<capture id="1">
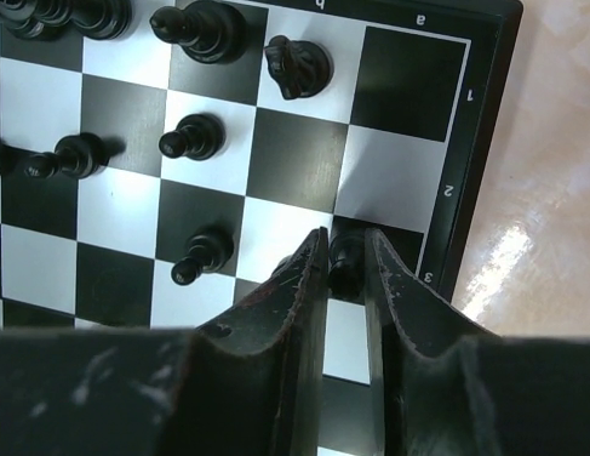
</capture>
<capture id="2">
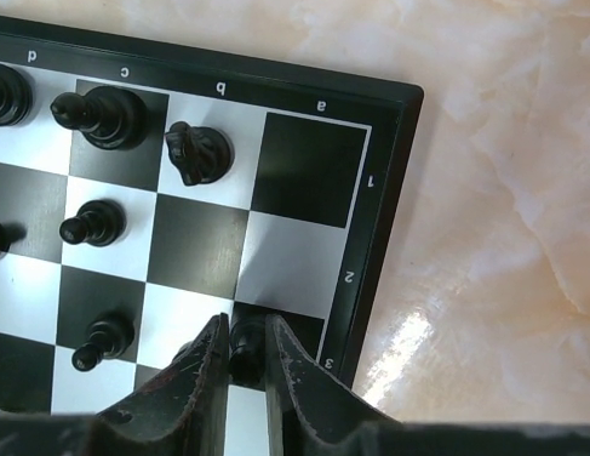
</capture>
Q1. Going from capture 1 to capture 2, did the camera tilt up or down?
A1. Up.

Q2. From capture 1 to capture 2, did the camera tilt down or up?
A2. Up.

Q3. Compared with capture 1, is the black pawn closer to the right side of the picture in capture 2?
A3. No.

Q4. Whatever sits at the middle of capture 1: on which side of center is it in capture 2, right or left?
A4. Left.

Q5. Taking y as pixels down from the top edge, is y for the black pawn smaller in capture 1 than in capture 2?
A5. Yes.

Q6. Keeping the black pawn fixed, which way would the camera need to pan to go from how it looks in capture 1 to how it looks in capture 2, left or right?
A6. Right.

